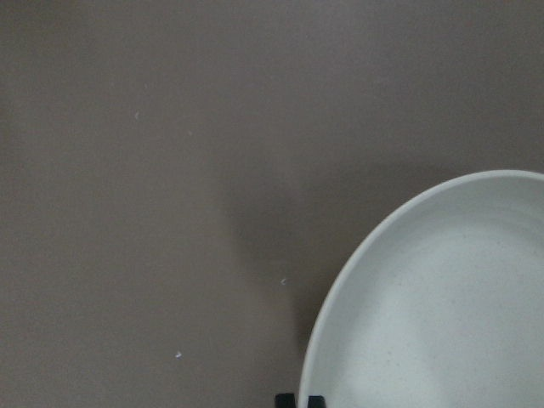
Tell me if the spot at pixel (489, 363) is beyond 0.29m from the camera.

No.

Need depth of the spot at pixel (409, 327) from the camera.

0.184m.

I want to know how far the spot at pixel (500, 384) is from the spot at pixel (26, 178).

0.236m.

